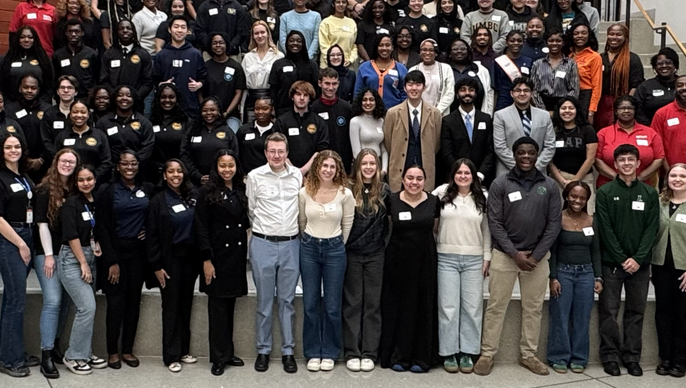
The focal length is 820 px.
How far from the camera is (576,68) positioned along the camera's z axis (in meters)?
7.70

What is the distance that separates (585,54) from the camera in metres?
8.10

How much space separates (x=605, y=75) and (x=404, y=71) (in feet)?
7.01

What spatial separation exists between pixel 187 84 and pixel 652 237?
14.2 feet

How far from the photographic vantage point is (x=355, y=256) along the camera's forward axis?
6.13m

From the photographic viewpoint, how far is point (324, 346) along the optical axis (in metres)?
6.18

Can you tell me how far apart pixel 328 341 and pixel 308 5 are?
4353 millimetres

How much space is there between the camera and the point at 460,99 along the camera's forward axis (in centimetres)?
715

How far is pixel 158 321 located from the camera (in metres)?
6.18

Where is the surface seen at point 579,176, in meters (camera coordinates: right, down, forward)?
(1.97, -0.15, 7.04)

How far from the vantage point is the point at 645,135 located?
710 cm

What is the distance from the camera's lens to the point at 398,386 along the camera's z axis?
583cm

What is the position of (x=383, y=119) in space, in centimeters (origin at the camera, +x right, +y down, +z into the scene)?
(34, -64, 711)

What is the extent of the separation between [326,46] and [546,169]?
269 cm

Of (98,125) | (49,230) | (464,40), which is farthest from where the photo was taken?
(464,40)

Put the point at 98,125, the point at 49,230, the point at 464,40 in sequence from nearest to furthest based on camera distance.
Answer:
1. the point at 49,230
2. the point at 98,125
3. the point at 464,40

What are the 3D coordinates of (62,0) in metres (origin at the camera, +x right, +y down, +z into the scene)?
(-2.94, -2.03, 8.34)

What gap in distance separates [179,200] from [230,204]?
15.2 inches

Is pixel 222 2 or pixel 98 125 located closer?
pixel 98 125

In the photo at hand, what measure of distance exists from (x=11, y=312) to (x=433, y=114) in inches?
146

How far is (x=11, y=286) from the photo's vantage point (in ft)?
18.7

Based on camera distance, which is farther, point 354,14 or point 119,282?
point 354,14
